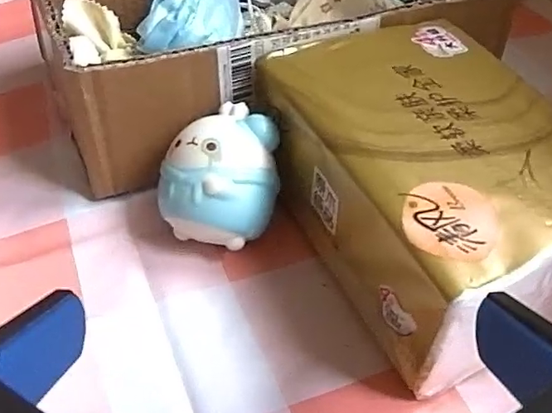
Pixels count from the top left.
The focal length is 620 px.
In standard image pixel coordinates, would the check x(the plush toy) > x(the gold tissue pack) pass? no
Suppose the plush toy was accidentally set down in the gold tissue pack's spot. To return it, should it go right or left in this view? left
